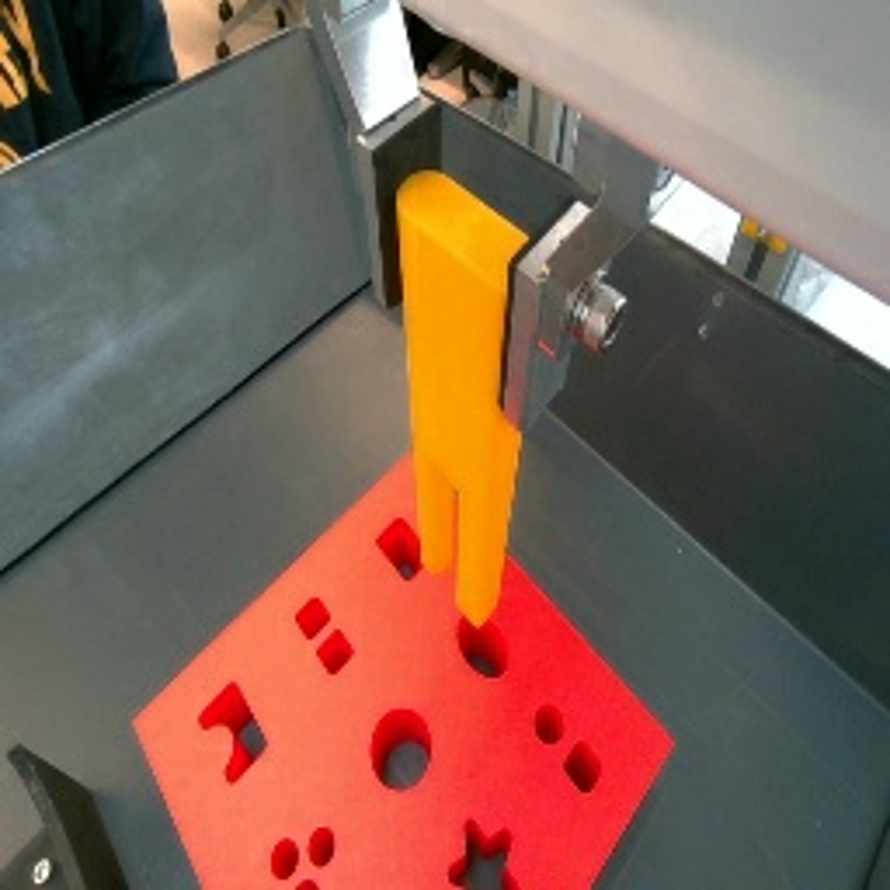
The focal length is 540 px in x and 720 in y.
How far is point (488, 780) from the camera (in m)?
0.299
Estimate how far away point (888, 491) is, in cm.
30.5
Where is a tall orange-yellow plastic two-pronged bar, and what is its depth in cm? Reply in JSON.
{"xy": [460, 252], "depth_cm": 12.1}
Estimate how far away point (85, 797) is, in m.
0.334
